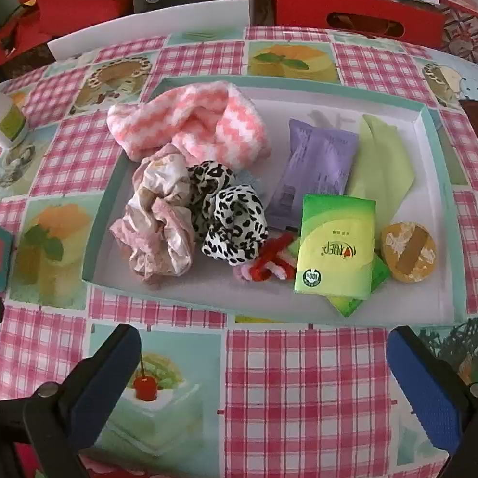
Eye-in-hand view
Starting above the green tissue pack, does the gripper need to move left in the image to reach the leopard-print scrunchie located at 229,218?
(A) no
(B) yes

(B)

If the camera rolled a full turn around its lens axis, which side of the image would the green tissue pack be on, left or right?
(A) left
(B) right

(B)

